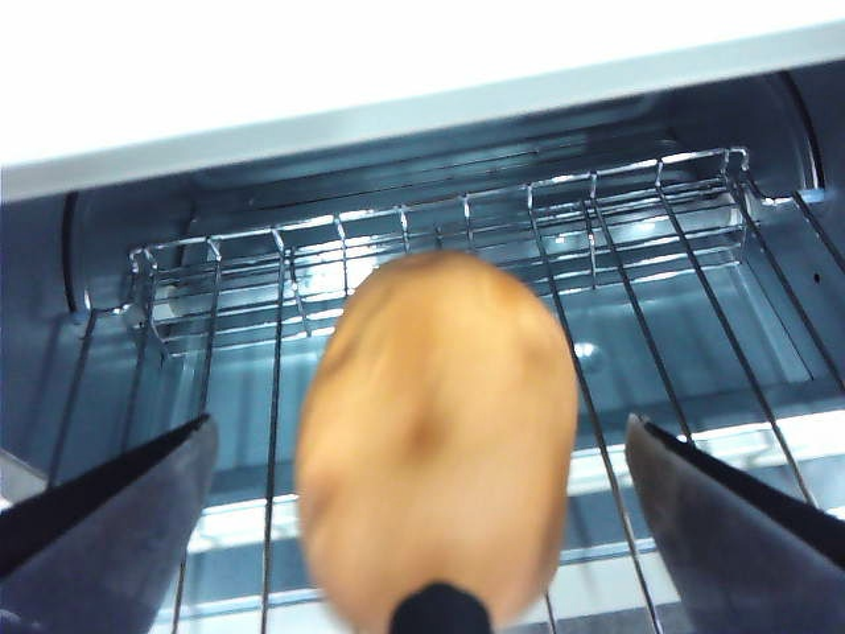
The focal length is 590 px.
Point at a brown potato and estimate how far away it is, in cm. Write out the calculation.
Pixel: (439, 429)
Opposite edges: (301, 428), (568, 461)
Size in pixels = √((568 − 301)² + (461 − 428)²) = 269 px
Real size ≈ 5.5 cm
Distance from the camera = focal length × real size ÷ size in pixels = 590 × 5.5 ÷ 269 = 12.1 cm
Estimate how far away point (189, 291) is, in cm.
27.3
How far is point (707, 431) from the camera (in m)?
0.20
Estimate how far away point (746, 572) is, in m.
0.09
